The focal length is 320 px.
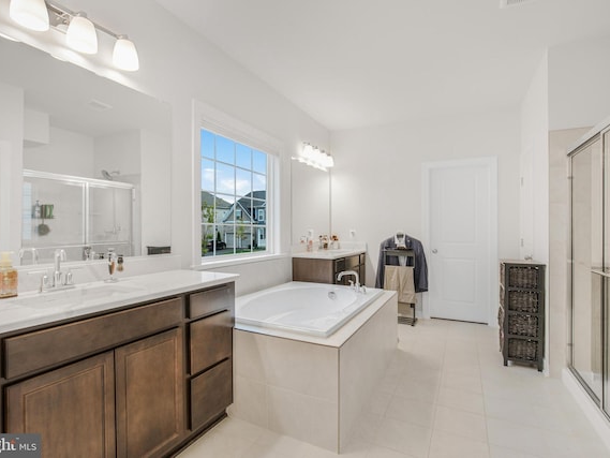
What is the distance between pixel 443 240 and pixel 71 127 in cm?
391

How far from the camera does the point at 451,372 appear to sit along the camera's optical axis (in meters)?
2.59

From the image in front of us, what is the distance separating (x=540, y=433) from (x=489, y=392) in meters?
0.48

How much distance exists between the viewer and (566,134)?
97.1 inches

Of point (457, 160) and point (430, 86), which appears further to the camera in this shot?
point (457, 160)

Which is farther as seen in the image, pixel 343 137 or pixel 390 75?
pixel 343 137

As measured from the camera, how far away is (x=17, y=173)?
1.47m

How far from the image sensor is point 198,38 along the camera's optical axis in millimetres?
2379

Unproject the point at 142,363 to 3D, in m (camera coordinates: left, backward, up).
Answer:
(0.72, -1.42, -0.59)

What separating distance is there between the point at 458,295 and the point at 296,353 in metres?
2.99

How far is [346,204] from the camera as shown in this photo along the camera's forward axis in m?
4.58

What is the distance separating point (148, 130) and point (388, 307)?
7.47 ft

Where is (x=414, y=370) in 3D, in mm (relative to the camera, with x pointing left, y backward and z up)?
(-906, -2616, -1170)

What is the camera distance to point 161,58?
210 centimetres

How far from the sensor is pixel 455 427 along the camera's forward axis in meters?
1.87

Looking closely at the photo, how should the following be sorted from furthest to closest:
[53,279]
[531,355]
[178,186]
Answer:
1. [531,355]
2. [178,186]
3. [53,279]

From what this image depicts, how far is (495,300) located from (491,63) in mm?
2625

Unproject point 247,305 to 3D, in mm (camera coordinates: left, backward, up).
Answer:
(465, -2580, -616)

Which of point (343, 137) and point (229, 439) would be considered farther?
point (343, 137)

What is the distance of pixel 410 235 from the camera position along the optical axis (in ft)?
13.8

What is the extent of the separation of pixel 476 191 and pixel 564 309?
1.80m

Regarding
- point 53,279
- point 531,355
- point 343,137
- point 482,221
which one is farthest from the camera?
point 343,137

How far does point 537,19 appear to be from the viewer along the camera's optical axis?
7.16 feet
